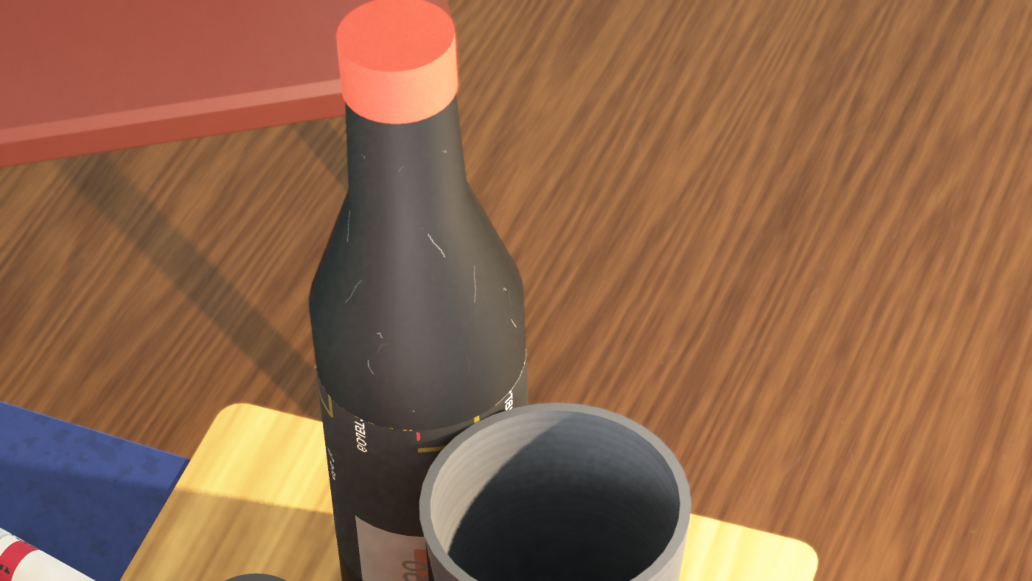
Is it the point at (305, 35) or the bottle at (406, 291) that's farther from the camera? the point at (305, 35)
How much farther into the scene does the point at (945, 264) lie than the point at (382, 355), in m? 1.4 m
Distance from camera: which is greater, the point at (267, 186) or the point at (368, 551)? the point at (267, 186)
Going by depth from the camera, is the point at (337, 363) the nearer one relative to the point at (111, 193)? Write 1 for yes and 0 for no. 1
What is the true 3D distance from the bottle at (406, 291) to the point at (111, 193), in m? 1.6 m
